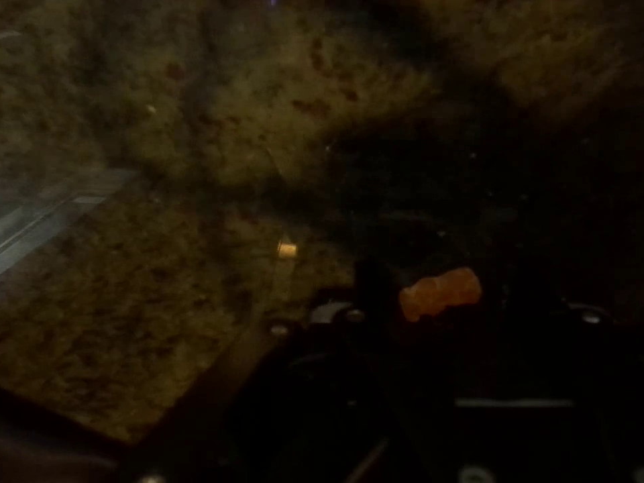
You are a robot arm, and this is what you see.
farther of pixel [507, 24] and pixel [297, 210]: pixel [297, 210]
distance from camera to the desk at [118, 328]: 19 cm
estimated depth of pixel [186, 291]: 18 cm
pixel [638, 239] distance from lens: 16 cm
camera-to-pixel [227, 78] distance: 15 cm
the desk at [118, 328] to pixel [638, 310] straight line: 19 cm
